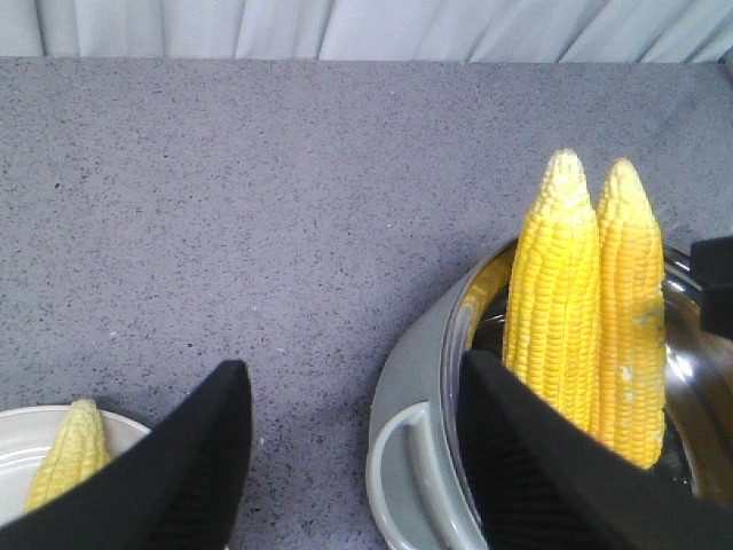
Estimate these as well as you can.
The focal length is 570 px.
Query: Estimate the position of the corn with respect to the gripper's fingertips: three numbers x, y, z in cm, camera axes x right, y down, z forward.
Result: 10.4, -0.1, 17.5
